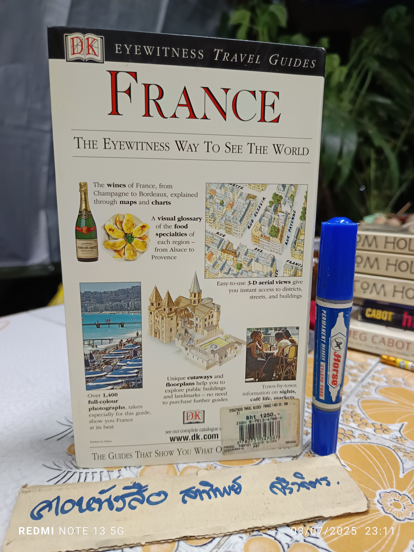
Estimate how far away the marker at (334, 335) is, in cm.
22.0
